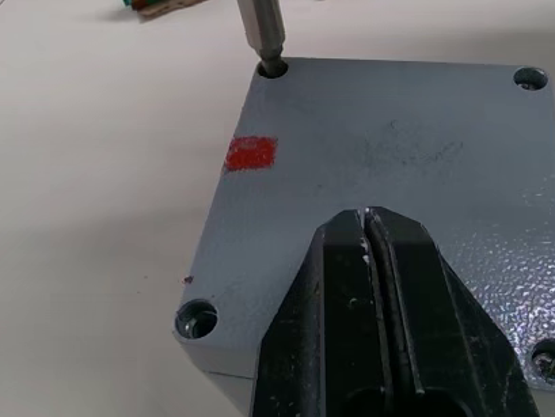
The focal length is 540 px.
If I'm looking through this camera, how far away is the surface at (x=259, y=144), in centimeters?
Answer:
About 11.8 cm.
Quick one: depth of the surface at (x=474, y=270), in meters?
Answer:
About 0.094 m.
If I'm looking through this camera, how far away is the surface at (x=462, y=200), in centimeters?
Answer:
About 10.3 cm.
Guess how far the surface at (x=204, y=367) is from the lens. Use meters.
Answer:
About 0.100 m.
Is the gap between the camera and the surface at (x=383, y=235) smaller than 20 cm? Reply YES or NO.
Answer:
YES.
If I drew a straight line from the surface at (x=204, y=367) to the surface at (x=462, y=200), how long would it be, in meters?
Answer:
About 0.059 m.
